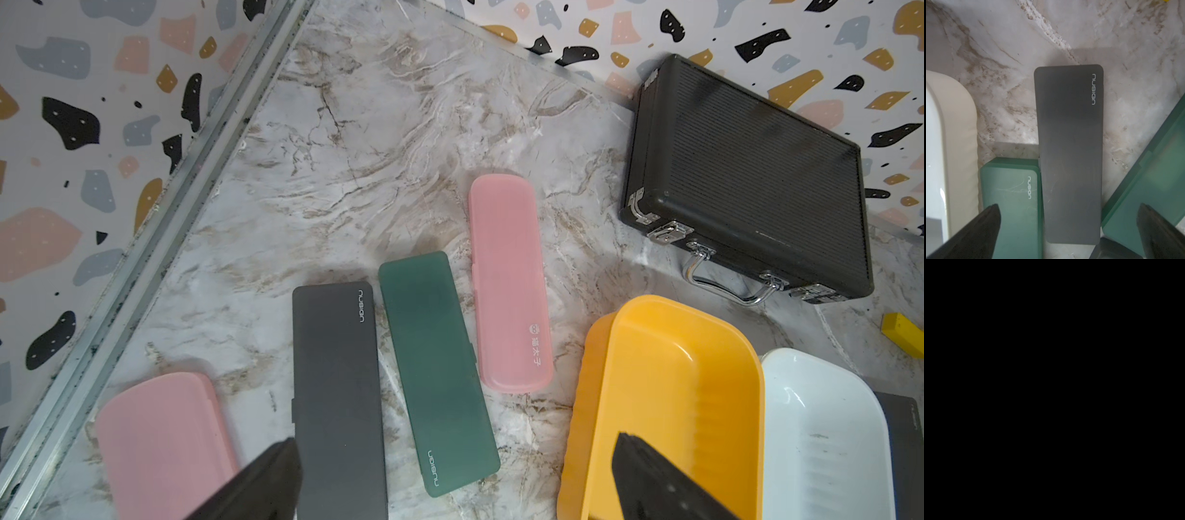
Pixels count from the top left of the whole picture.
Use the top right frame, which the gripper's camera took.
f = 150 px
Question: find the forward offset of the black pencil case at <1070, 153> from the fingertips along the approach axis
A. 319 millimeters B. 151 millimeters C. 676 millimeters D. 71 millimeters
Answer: D

